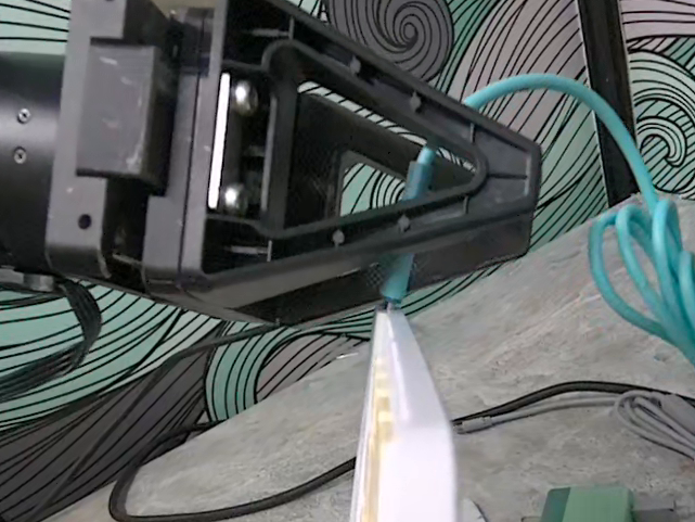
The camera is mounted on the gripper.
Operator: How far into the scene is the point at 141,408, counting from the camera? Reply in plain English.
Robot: The distance between the lens and the point at 141,408 is 659 millimeters.
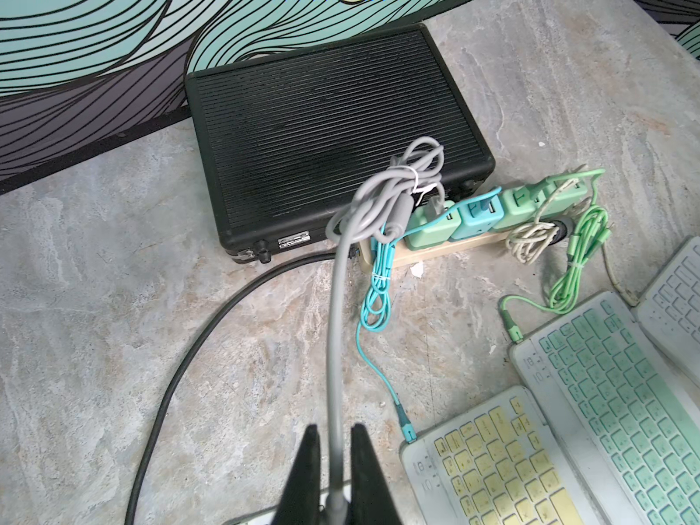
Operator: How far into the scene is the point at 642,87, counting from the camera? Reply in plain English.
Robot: The distance between the lens and the point at 642,87 is 457 millimeters.
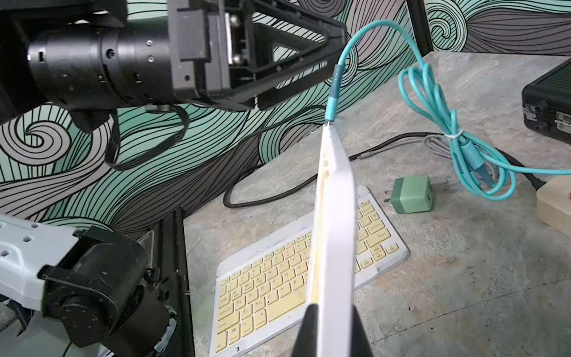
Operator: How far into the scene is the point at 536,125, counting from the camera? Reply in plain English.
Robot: The distance between the lens and the point at 536,125 is 341 millimeters.
